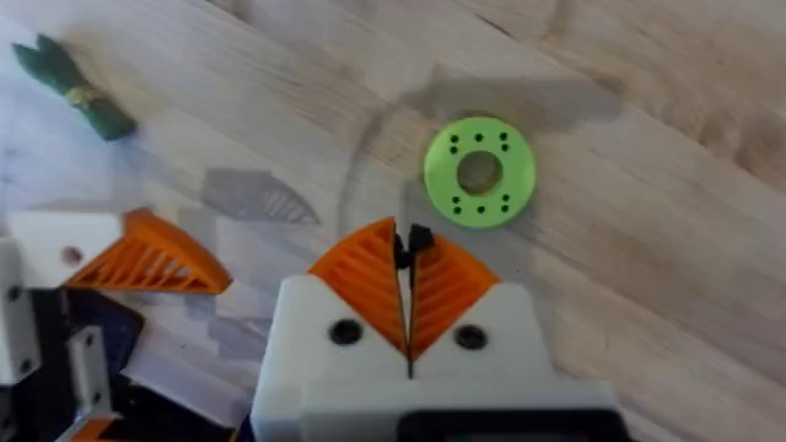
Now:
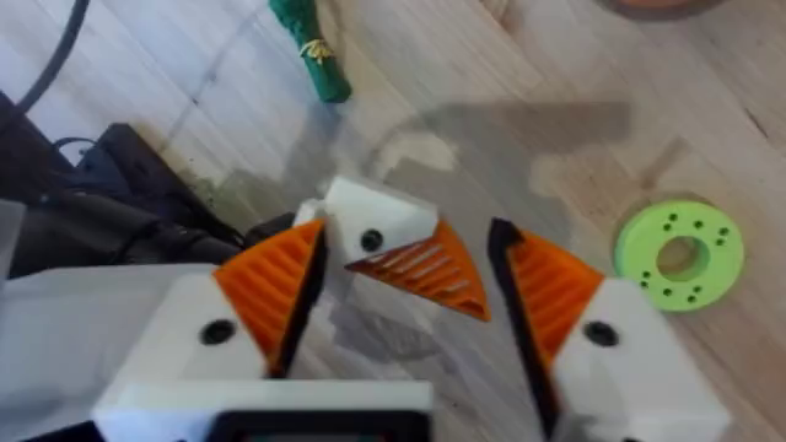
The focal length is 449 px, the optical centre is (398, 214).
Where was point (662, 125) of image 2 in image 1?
[418, 57]
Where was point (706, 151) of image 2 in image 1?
[467, 67]
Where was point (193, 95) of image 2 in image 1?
[5, 176]
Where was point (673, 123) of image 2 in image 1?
[427, 52]
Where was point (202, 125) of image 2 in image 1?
[23, 201]
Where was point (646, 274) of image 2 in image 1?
[456, 199]
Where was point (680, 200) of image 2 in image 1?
[457, 120]
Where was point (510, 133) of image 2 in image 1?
[289, 112]
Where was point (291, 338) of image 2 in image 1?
on the gripper
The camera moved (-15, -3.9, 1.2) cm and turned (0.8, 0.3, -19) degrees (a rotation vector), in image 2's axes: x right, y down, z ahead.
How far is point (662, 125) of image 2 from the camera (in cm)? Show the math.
In image 1: (418, 57)
Lens distortion: small
Corrected for the turn = (418, 57) rotated by (-0.8, -0.3, 19) degrees = (464, 79)
Disparity in x = 464 − 662 = -198 px
Pixels from centre = 464 − 398 = 66 px
Depth = (focal length × move right − pixels from centre × move ahead) / disparity = (449 × (-15) − 66 × 1.2) / (-198) = (-6735 − 79.2) / (-198) = -6814.2 / (-198) = 34.4 cm
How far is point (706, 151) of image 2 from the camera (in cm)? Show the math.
In image 1: (467, 67)
Lens distortion: small
Corrected for the turn = (467, 67) rotated by (-0.8, -0.3, 19) degrees = (507, 104)
Disparity in x = 507 − 706 = -199 px
Pixels from centre = 507 − 398 = 109 px
Depth = (focal length × move right − pixels from centre × move ahead) / disparity = (449 × (-15) − 109 × 1.2) / (-199) = (-6735 − 130.8) / (-199) = -6865.8 / (-199) = 34.5 cm
